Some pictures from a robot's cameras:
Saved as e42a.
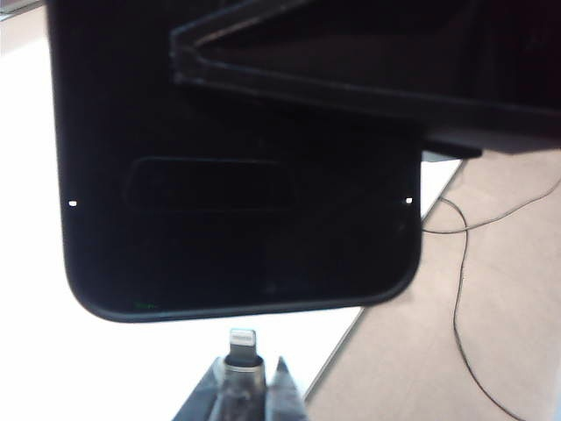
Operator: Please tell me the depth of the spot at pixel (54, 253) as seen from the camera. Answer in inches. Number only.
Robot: 14.6
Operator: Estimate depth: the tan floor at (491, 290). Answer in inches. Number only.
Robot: 59.5
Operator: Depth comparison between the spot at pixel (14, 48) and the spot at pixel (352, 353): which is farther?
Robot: spot at pixel (352, 353)
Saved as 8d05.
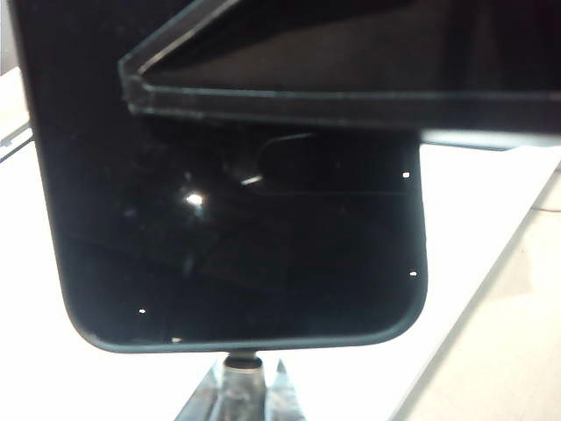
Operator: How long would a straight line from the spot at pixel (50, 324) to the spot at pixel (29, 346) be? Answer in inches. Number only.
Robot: 1.0
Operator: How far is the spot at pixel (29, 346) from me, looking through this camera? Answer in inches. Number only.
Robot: 14.4
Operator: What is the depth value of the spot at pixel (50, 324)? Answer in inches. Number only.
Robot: 14.8
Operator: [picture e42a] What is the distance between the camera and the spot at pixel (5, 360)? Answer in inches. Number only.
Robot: 12.1
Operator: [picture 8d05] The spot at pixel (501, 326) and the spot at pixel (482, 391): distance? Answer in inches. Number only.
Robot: 8.6
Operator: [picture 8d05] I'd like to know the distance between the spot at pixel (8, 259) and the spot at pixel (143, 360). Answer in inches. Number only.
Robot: 8.8
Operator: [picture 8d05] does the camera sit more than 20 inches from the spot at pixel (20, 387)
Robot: No
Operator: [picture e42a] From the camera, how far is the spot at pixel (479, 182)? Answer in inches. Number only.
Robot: 71.9
